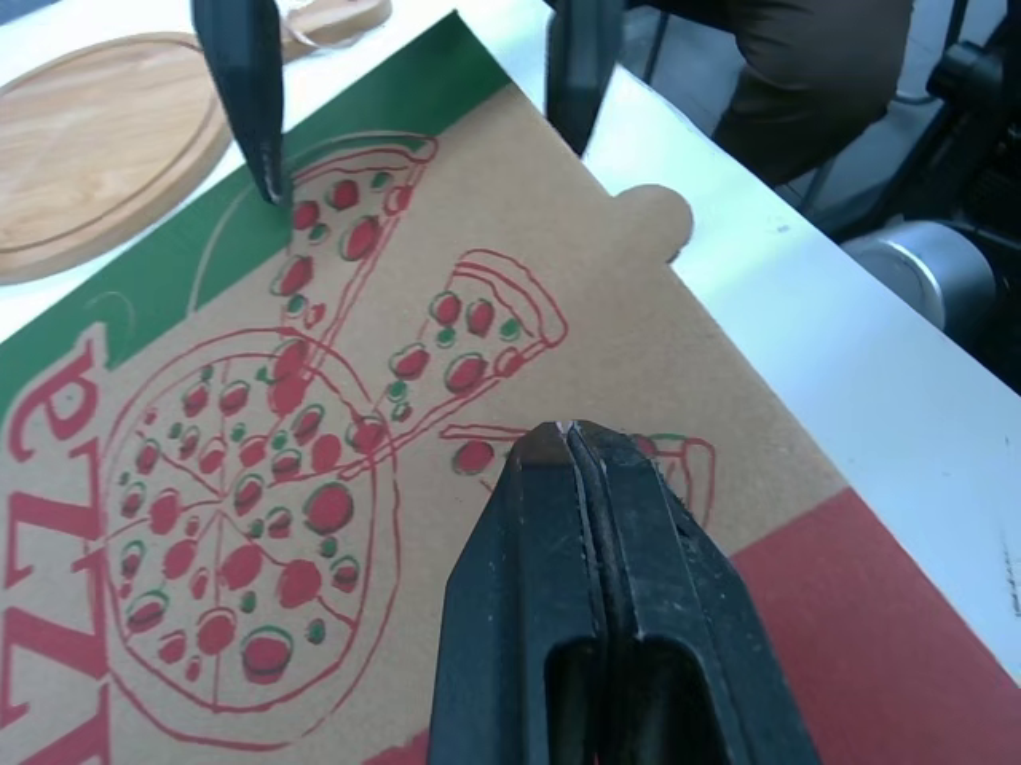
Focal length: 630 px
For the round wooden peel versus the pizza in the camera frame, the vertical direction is up.
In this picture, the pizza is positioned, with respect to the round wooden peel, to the right.
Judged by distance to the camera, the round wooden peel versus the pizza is farther.
